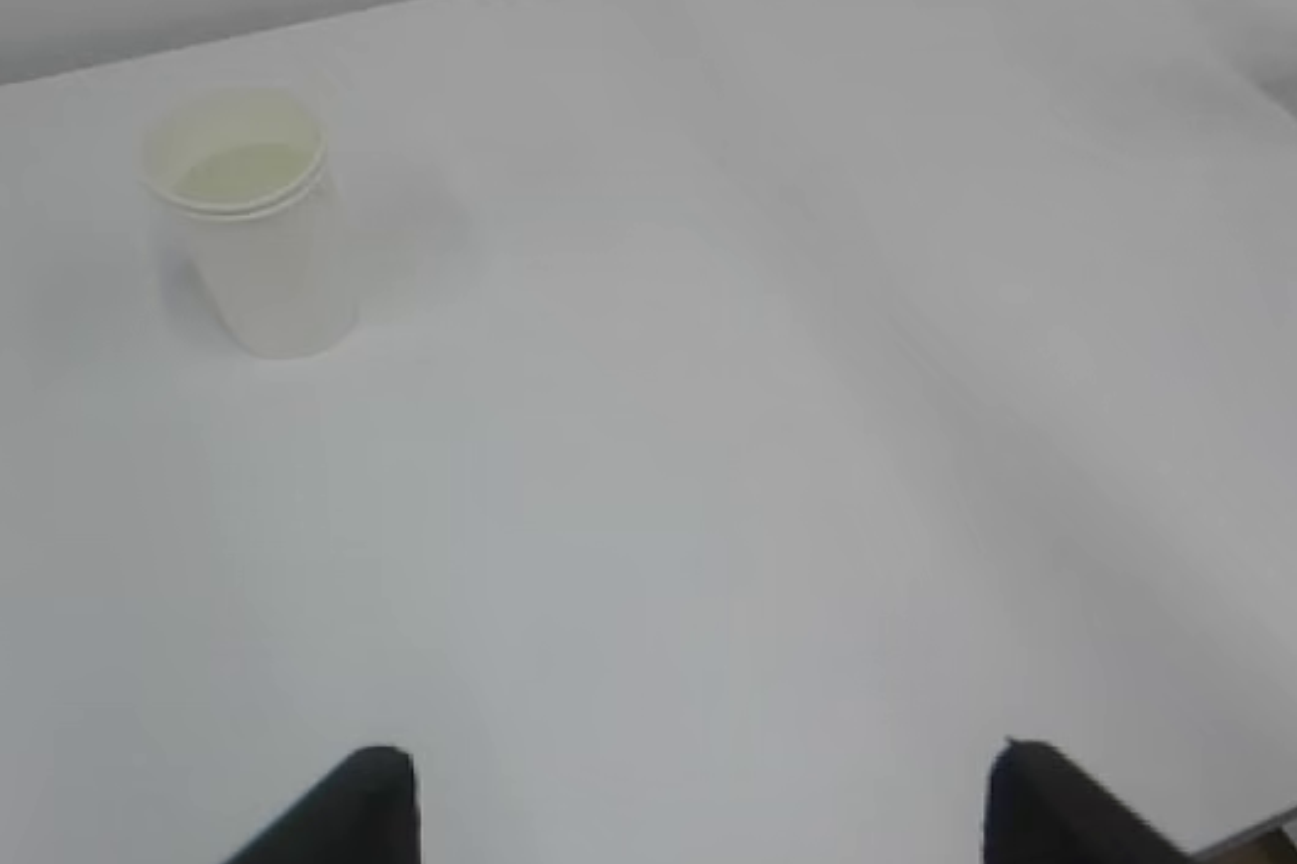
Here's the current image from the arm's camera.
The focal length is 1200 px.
Once the photo is flipped top to bottom, which side of the frame holds the cup, right or left? Answer: left
If the camera were level and pointing due north, would the cup be toward the west or east? Answer: west
